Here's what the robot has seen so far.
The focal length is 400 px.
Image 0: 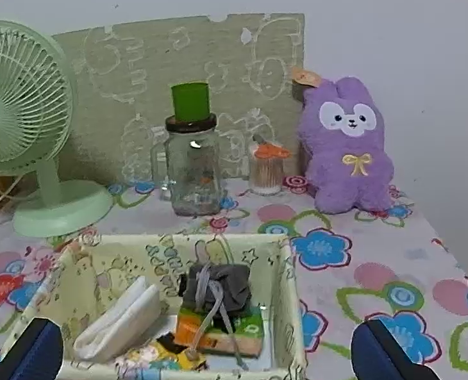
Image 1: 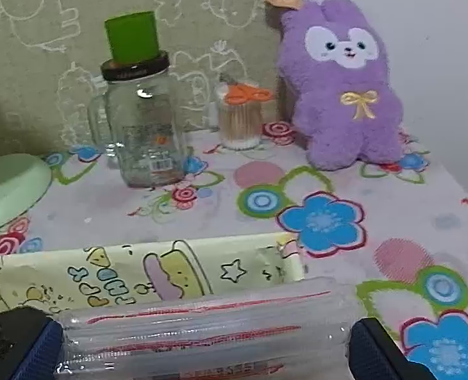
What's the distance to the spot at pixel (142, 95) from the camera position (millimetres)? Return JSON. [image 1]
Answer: {"answer_mm": 377}
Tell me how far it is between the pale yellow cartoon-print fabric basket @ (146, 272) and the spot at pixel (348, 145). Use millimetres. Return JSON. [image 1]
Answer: {"answer_mm": 288}
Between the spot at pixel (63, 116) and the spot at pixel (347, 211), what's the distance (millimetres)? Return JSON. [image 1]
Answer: {"answer_mm": 401}
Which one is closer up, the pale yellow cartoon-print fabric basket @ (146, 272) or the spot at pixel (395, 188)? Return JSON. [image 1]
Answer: {"answer": "pale yellow cartoon-print fabric basket @ (146, 272)"}
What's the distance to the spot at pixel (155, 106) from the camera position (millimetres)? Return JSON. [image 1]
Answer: {"answer_mm": 386}
